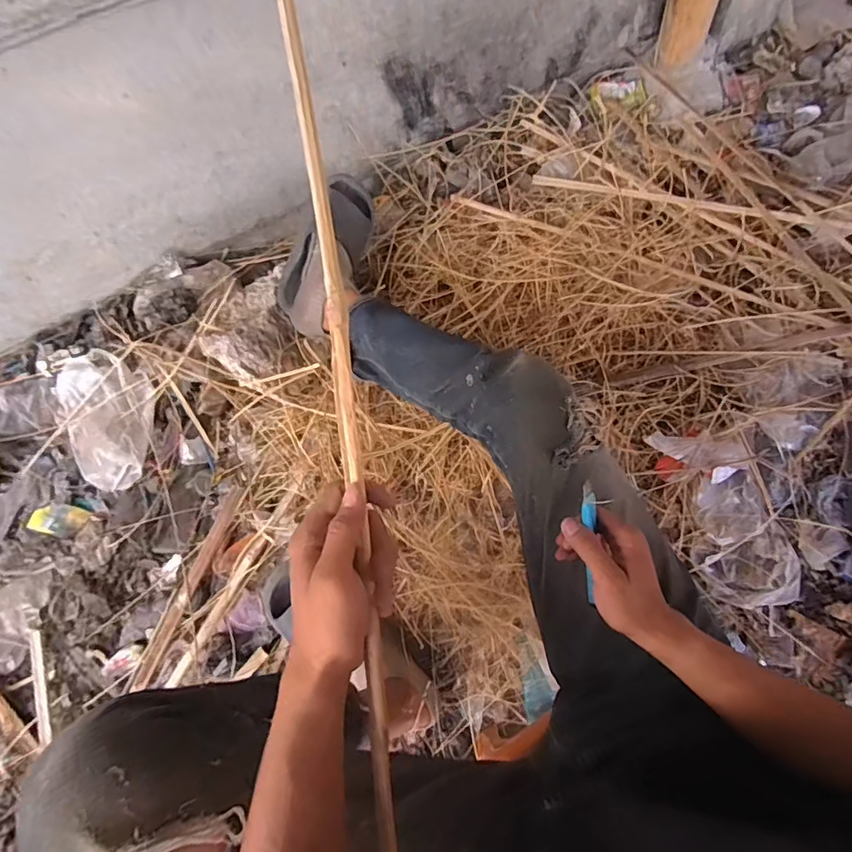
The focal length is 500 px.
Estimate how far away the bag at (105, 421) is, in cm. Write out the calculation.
Endpoints: (104, 350), (104, 491)
Physical size ~ 25.5 cm
Size in the image = 491 - 350 = 141 px
Distance from the camera = focal length * physical size / size in the image = 500 * 25.5 / 141 = 90.4 cm
